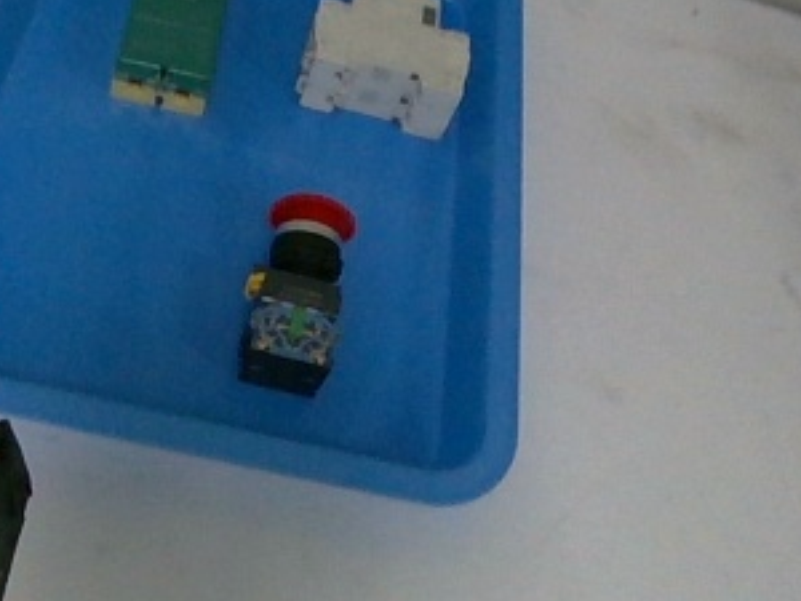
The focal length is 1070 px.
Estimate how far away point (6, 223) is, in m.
0.44
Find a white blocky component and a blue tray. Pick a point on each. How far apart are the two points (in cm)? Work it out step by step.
White blocky component: at (383, 60), depth ~ 49.9 cm
Blue tray: at (57, 241), depth ~ 44.0 cm
Difference in the image plane ~ 16.0 cm
Depth difference = 49.9 - 44.0 = 5.9 cm
Distance = sqrt(difference in the image plane**2 + depth difference**2) = sqrt(16.0**2 + 5.9**2) = 17.1 cm
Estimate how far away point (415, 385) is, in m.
0.45
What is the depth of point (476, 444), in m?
0.41
